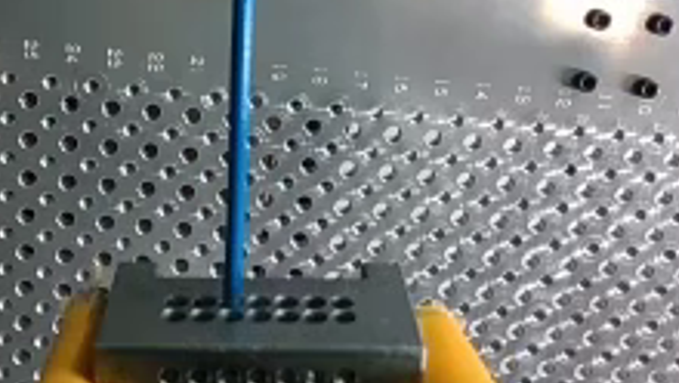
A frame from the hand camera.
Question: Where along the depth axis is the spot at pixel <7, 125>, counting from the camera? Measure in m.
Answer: 0.445

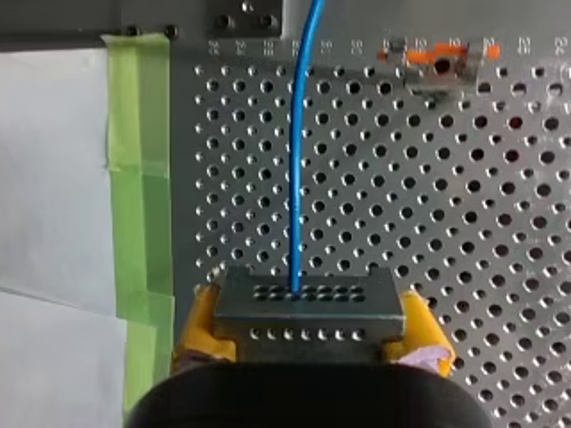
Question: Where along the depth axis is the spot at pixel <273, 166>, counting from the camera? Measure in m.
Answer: 0.375

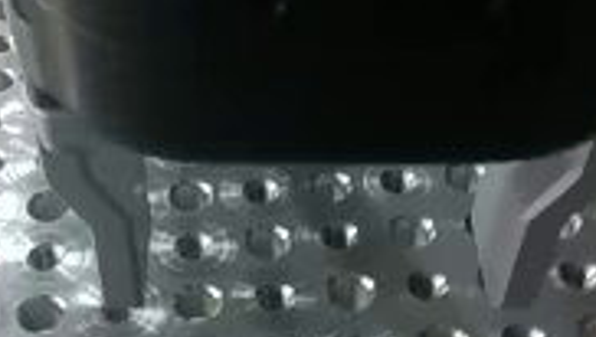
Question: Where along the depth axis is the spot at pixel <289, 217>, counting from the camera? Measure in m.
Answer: 0.197

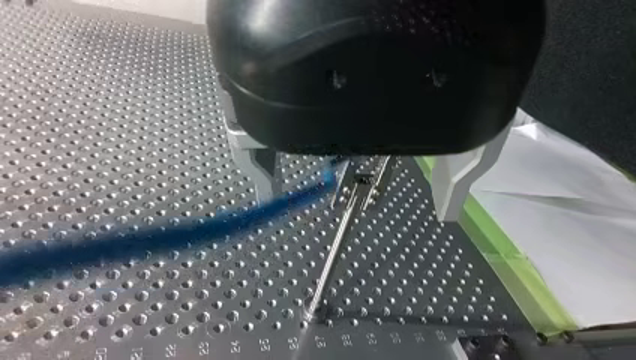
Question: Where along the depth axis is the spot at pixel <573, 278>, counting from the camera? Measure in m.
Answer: 0.467

